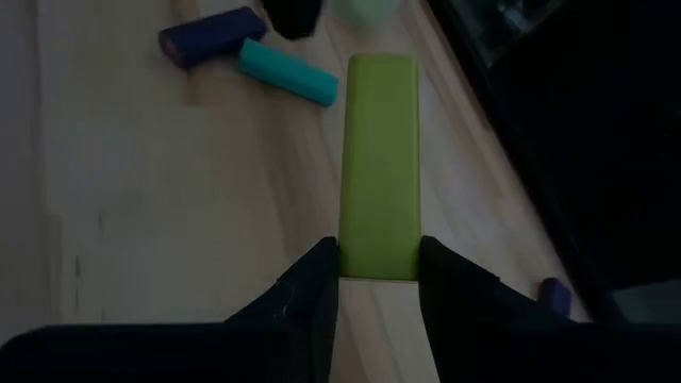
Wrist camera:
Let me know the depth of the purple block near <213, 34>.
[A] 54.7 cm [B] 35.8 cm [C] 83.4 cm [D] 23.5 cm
[D]
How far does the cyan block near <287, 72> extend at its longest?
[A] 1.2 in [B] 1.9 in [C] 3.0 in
[C]
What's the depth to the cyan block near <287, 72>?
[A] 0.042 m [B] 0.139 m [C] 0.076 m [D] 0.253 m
[D]
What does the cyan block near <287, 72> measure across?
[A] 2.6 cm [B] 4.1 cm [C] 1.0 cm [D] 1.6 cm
[A]
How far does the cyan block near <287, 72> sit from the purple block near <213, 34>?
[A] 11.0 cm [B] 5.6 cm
[B]
